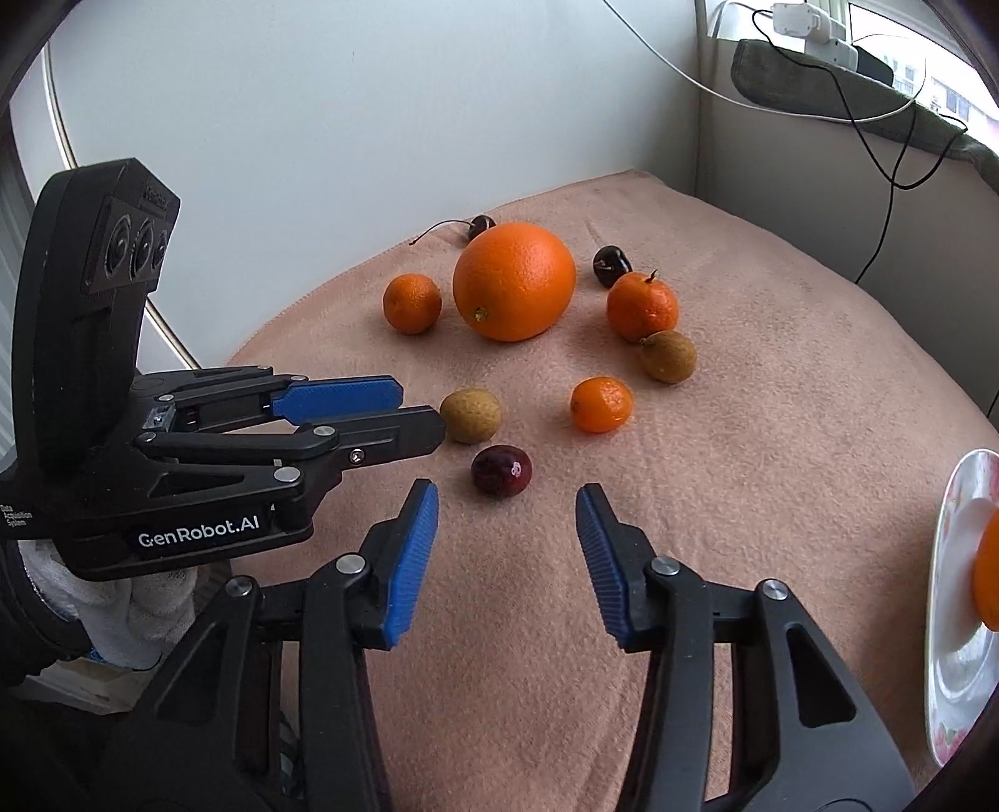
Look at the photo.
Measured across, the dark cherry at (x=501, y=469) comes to 2.4 centimetres.
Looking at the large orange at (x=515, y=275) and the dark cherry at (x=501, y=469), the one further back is the large orange.
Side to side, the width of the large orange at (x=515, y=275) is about 6.2 centimetres.
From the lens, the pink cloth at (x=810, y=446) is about 14.2 centimetres away.
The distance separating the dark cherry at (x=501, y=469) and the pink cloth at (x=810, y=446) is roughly 15.0 centimetres.
